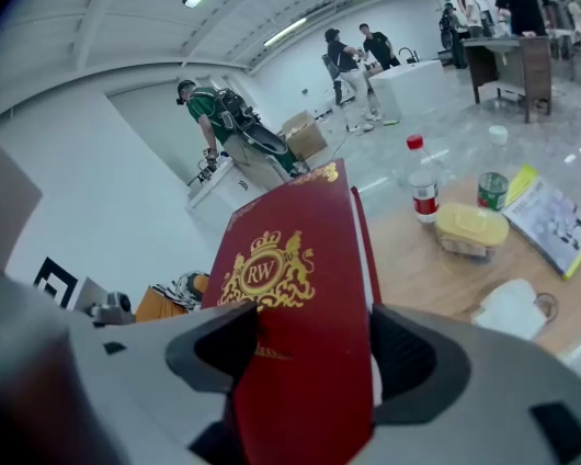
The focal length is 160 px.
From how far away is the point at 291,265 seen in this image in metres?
0.10

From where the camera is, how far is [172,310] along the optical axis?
3.366 feet

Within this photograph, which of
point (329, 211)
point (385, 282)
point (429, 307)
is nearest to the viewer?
point (329, 211)

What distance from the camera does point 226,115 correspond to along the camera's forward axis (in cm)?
117.0

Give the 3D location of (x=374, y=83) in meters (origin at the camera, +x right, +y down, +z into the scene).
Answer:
(1.306, -2.458, 1.897)

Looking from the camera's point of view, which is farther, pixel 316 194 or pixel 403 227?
pixel 403 227

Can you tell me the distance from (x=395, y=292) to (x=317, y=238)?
0.32m

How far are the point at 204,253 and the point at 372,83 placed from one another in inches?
141.67

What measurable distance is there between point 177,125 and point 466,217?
2898 mm

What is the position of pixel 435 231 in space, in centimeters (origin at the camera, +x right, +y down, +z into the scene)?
(35.6, 0.4, 31.6)

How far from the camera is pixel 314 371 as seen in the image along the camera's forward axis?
2.70 inches

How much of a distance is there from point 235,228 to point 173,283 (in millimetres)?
1248

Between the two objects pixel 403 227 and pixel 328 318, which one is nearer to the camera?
pixel 328 318

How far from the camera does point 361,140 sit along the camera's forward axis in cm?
186.8

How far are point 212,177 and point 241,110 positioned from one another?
2.325 ft

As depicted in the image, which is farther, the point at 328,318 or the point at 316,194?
the point at 316,194

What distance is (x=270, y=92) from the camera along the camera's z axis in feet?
13.07

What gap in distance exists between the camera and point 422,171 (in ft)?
0.85

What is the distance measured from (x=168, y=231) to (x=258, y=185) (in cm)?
101.4

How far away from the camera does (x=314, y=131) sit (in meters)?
2.36

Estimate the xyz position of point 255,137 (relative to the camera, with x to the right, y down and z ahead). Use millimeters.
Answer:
(-325, -830, 1336)

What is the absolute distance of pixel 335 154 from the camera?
81.10 inches

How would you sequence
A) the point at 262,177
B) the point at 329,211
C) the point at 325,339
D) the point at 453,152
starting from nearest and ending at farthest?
the point at 325,339 < the point at 329,211 < the point at 453,152 < the point at 262,177
